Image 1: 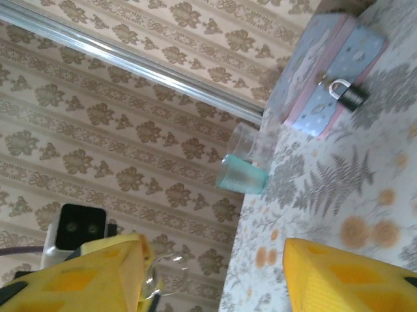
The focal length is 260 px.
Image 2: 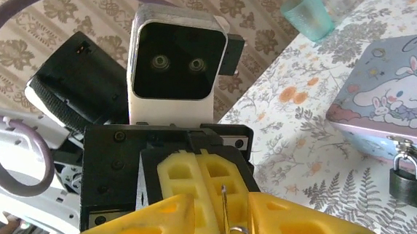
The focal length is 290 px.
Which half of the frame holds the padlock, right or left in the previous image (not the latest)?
right

